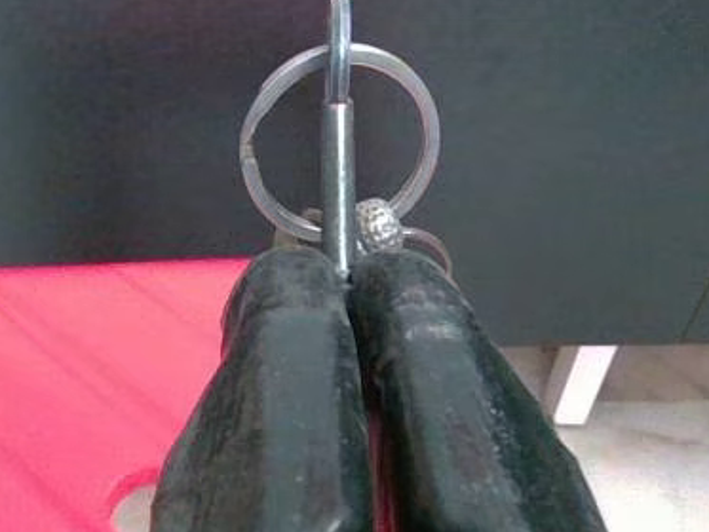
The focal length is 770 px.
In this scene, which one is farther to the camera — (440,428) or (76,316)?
(76,316)

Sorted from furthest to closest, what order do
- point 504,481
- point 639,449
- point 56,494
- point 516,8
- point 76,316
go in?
point 639,449 → point 516,8 → point 76,316 → point 56,494 → point 504,481

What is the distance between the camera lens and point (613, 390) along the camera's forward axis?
2.988 feet

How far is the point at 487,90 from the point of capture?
46.8cm

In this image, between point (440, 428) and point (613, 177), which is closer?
point (440, 428)

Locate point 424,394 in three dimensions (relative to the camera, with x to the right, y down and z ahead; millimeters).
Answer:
(6, 11, 65)

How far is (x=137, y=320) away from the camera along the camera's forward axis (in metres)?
0.312

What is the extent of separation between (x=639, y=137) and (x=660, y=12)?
0.084 meters

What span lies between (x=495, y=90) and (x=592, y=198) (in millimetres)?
117

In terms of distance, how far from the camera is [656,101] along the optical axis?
489mm

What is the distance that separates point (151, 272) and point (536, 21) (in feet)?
0.869

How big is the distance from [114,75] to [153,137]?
4.6 cm

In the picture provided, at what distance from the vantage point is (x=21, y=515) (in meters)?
0.241

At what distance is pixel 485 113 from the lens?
0.479 meters

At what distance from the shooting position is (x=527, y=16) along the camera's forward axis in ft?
1.448

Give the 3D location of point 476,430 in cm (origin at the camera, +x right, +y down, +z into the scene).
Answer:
(0.9, 1.3, 6.1)

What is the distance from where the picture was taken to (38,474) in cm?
25.4

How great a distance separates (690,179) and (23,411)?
448mm

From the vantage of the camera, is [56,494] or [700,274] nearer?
[56,494]

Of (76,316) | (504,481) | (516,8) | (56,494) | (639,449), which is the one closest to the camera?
(504,481)

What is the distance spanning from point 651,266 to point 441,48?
0.824 ft

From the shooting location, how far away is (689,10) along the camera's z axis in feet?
1.479

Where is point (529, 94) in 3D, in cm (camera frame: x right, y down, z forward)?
(10.5, -10.5, 47.4)
